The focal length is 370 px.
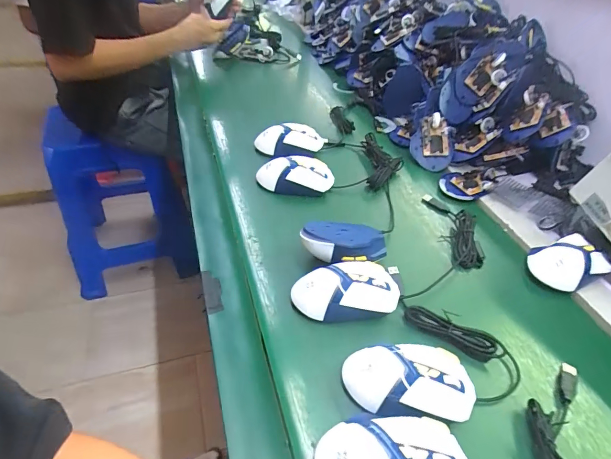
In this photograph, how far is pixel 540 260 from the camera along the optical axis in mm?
520

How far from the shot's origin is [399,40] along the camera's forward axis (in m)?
0.951

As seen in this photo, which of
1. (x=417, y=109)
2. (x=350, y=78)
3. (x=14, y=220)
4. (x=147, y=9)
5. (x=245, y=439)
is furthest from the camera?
(x=14, y=220)

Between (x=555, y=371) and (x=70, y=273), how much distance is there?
1567 millimetres

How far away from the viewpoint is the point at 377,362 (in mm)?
361

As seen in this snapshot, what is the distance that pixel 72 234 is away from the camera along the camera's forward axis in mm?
1483

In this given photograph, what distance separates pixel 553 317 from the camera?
529 mm

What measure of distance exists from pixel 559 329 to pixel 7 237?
1.851m

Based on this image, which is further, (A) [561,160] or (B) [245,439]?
(A) [561,160]

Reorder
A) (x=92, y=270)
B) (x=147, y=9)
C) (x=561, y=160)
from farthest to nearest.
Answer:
(x=92, y=270) > (x=147, y=9) > (x=561, y=160)

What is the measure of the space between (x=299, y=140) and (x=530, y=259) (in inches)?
17.13

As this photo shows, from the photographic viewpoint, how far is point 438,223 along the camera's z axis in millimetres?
596

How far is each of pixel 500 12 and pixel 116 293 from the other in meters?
1.530

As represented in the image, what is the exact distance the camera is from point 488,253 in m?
0.563

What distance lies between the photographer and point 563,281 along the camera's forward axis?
50.1 centimetres

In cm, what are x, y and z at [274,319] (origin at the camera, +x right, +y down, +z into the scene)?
(-3.7, 10.5, 43.2)

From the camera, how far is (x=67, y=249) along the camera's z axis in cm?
147.2

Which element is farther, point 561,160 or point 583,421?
point 561,160

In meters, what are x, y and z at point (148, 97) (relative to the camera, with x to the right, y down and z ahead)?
(-0.433, -0.365, 1.020)

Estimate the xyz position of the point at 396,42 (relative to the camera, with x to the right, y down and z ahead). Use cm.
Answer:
(23.2, -47.5, 94.4)

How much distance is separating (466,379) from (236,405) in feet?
0.743

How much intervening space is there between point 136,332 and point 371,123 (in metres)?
1.030

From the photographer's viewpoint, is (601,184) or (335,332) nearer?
(335,332)
